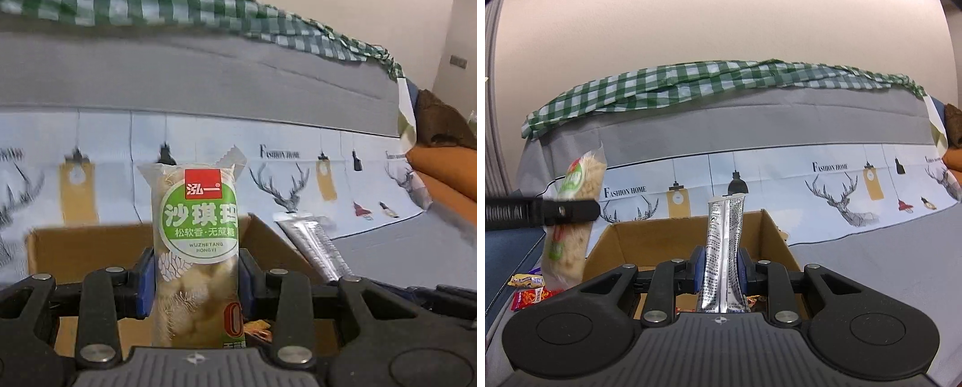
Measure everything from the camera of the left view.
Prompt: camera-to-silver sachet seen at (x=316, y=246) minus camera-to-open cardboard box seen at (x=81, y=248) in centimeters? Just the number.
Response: -6.3

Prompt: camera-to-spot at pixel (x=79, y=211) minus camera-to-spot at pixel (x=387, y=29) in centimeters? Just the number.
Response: -71.0

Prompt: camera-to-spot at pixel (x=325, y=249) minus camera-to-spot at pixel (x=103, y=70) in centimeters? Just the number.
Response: -25.1

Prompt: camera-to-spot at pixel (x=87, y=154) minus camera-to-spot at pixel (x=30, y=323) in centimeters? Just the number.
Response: 45.8

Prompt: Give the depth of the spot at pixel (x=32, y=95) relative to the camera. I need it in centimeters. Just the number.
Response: 44.0

